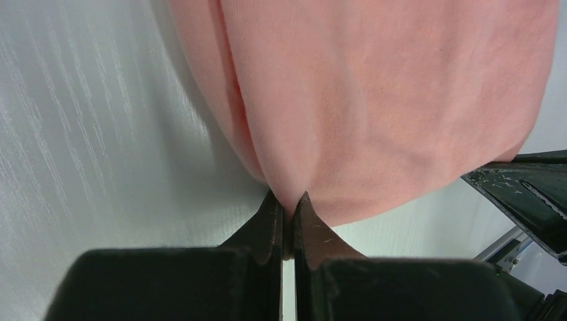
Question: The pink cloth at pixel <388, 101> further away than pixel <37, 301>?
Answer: Yes.

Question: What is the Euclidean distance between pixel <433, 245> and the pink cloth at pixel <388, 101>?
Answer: ~21.1 centimetres.

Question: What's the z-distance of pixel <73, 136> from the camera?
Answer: ~9.5 centimetres.

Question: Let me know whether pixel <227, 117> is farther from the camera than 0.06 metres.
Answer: Yes.

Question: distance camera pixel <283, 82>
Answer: ~11.7 centimetres.

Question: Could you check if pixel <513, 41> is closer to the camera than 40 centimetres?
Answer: Yes.

